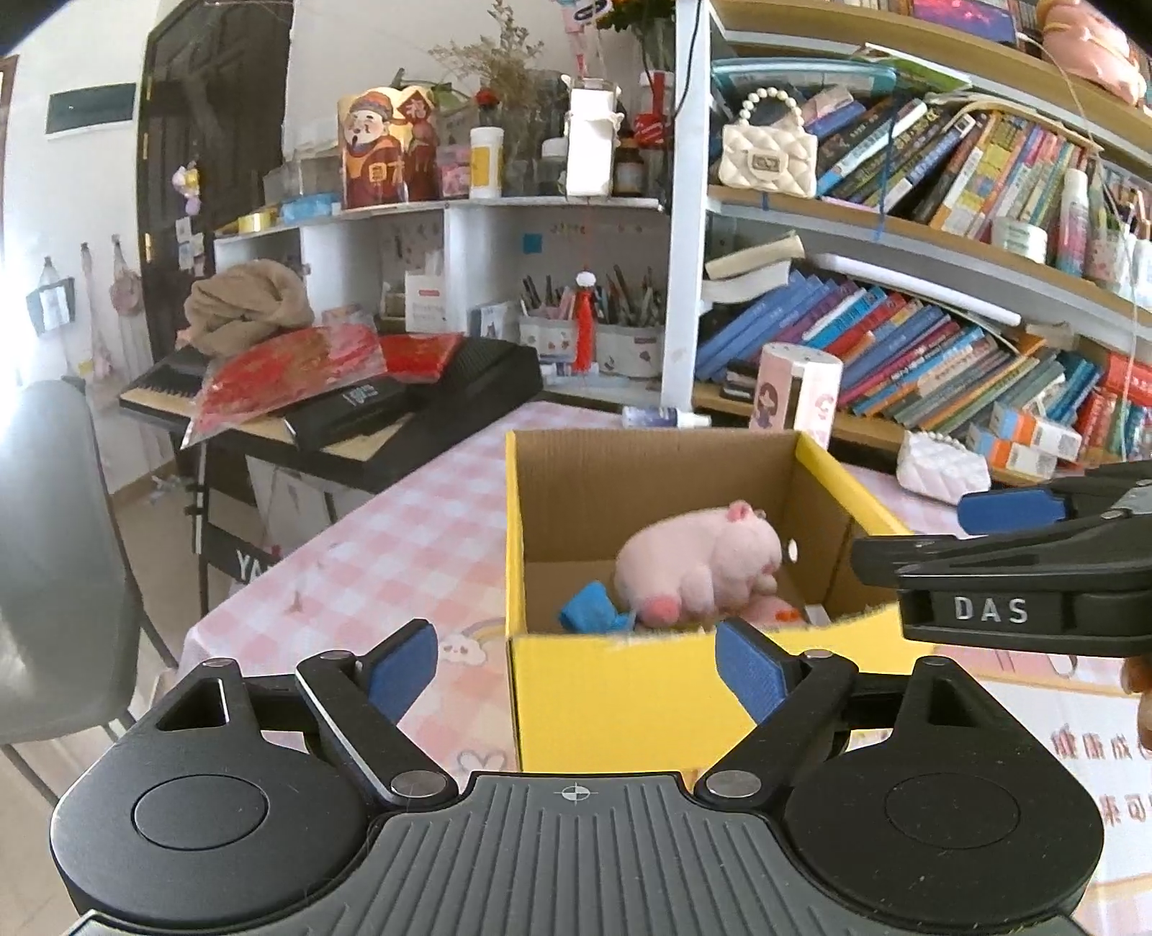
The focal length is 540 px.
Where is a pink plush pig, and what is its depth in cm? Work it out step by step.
Pixel: (695, 558)
Endpoints: (615, 586), (780, 545)
Span in the image = √((780 - 615)² + (586 - 545)²) = 170 px
True span ≈ 10.4 cm
Depth = focal length · true span / span in the image = 540 · 10.4 / 170 = 33.0 cm
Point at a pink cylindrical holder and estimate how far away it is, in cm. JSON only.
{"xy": [796, 392], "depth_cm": 45.2}
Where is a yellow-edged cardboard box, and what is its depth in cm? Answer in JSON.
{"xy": [634, 691], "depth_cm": 21.9}
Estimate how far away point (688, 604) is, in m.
0.30
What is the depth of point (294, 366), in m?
0.77
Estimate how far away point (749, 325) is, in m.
0.71
